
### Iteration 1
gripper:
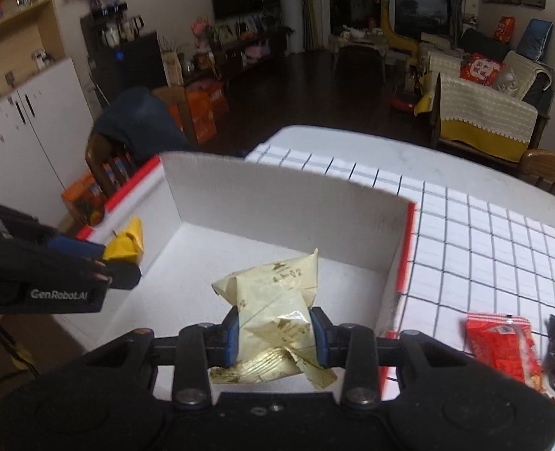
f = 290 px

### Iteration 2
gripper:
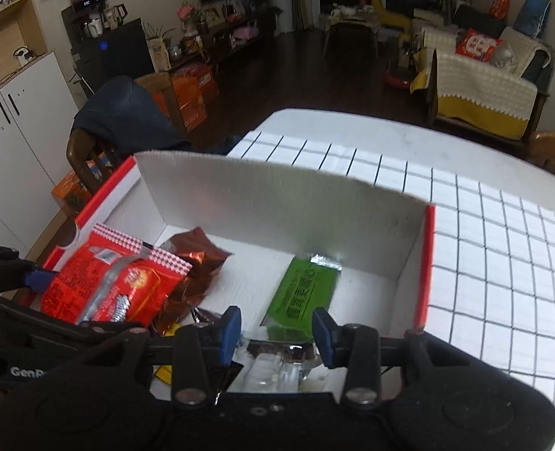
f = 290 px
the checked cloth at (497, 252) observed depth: 266 mm
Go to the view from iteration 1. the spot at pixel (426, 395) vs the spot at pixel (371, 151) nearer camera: the spot at pixel (426, 395)
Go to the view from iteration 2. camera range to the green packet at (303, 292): 231 mm
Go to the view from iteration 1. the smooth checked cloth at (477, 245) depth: 314 mm
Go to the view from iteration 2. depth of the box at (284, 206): 246 mm
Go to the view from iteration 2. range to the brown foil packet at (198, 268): 230 mm
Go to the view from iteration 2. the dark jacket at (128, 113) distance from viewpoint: 637 mm
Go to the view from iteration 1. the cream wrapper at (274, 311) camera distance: 126 mm
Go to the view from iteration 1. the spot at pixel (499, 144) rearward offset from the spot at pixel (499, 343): 1208 mm
